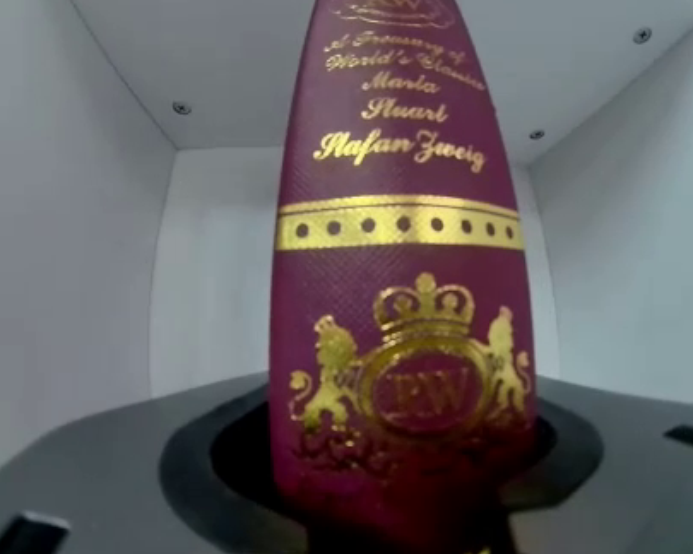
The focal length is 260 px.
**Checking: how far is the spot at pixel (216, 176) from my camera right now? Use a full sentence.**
The spot at pixel (216, 176) has a depth from the camera of 8.5 in.

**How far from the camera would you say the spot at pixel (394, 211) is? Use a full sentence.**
The camera is separated from the spot at pixel (394, 211) by 2.3 in.

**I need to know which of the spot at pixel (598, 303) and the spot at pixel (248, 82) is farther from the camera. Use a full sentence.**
Of the two, the spot at pixel (598, 303) and the spot at pixel (248, 82), the farther is the spot at pixel (598, 303).

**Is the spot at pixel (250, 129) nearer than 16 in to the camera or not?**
Yep

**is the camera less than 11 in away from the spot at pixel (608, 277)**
Yep

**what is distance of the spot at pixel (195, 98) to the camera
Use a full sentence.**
From the viewpoint of this photo, the spot at pixel (195, 98) is 6.0 in away.

